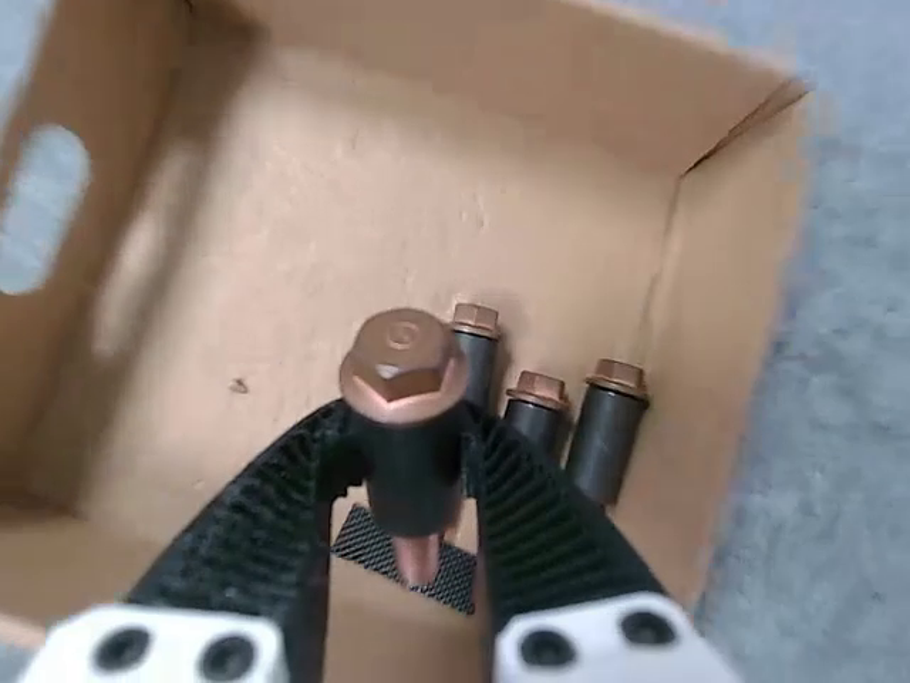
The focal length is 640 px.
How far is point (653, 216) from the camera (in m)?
0.217
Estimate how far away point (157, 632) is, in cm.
7.6
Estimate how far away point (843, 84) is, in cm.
22.7
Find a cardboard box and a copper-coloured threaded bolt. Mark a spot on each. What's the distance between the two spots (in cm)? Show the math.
Cardboard box: at (314, 164), depth ~ 21.4 cm
Copper-coloured threaded bolt: at (472, 319), depth ~ 20.6 cm
Gap in the image plane ~ 7.3 cm
Depth gap = 21.4 - 20.6 = 0.8 cm
Straight-line distance = sqrt(gap in the image plane**2 + depth gap**2) = sqrt(7.3**2 + 0.8**2) = 7.3 cm
